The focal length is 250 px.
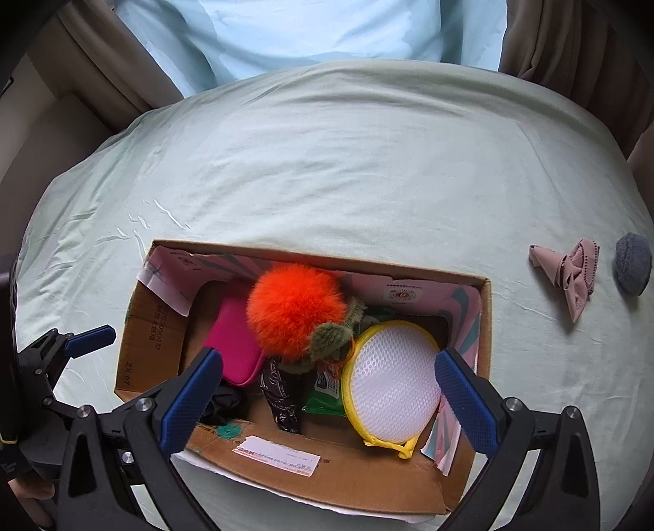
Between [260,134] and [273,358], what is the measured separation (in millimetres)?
364

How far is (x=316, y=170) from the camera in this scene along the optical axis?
0.31 m

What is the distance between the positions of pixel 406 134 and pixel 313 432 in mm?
390

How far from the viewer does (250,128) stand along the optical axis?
0.39 m

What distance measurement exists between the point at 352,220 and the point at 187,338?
0.24m

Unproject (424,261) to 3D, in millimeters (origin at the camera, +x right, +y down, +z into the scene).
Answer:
(100, -17, 240)

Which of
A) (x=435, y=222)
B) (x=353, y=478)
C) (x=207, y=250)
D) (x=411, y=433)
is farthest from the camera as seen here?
(x=435, y=222)

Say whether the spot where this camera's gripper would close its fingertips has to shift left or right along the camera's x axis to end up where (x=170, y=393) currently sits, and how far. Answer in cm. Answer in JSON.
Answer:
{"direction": "left", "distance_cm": 5.8}

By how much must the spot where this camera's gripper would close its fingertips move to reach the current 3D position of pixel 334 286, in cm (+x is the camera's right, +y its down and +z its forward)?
(0.5, -3.1, 3.9)

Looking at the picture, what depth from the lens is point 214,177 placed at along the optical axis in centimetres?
35.7

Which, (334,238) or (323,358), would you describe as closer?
(323,358)

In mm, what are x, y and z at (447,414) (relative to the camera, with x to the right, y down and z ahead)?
(90, 101, 149)

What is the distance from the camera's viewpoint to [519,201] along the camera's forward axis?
237mm

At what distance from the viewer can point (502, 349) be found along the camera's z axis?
19.0cm

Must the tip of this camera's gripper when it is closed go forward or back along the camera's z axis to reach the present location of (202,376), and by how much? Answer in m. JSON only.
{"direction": "back", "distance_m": 0.041}

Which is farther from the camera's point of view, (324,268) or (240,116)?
(240,116)

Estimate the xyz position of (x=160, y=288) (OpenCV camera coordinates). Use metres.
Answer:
(-0.173, 0.011, 0.224)

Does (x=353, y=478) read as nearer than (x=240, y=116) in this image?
Yes

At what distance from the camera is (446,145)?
28.8cm

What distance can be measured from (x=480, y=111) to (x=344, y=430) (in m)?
0.50

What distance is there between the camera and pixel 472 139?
28.3 cm

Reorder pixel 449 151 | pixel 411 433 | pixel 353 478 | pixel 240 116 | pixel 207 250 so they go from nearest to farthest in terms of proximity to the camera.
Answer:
pixel 353 478 → pixel 411 433 → pixel 207 250 → pixel 449 151 → pixel 240 116

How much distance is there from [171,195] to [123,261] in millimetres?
153

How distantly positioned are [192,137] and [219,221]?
1.003 feet

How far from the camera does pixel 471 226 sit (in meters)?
0.24

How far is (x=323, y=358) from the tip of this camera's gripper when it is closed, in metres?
0.04

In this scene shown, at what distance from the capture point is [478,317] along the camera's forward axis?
13.6 centimetres
